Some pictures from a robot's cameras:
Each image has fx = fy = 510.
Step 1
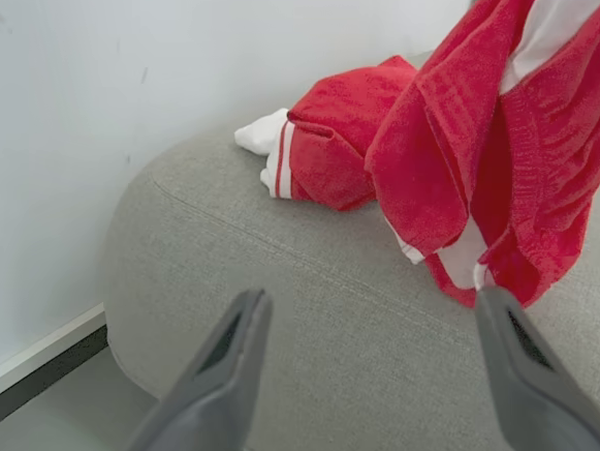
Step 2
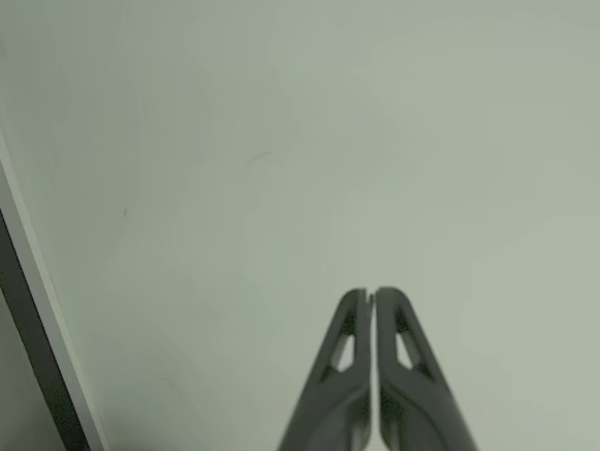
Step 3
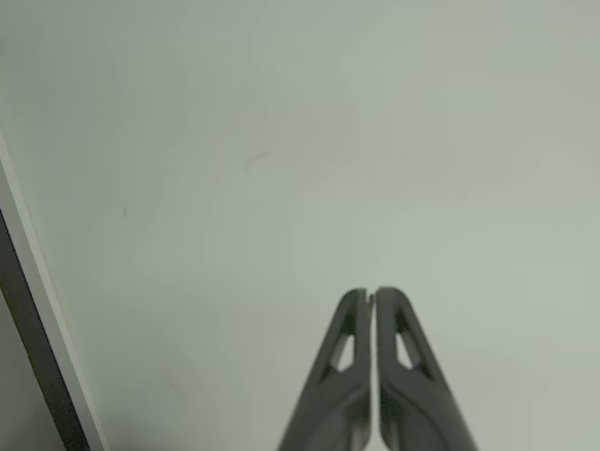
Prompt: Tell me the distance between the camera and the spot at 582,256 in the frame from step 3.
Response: About 0.626 meters.

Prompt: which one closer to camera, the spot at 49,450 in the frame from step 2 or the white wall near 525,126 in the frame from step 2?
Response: Closer: the white wall near 525,126 in the frame from step 2

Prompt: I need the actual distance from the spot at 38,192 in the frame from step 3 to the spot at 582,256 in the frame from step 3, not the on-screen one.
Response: 0.712 meters or so.

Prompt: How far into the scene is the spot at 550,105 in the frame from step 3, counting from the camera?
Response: Roughly 0.559 meters from the viewpoint.

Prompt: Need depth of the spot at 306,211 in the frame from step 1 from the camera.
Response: 0.434 meters, roughly.

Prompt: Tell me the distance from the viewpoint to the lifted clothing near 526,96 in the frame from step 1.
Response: Approximately 0.268 meters.

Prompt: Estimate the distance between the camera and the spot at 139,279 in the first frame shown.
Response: Maybe 0.494 meters.

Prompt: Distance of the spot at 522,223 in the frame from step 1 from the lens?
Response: About 0.294 meters from the camera.

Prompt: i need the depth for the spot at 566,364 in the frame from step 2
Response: Depth: 0.699 meters.

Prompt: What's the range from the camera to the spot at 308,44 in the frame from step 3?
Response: Its depth is about 0.574 meters.

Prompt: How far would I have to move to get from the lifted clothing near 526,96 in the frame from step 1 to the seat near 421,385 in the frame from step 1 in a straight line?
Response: Close to 0.209 meters.

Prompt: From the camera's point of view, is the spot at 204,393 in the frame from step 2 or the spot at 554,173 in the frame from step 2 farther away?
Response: Probably the spot at 204,393 in the frame from step 2.

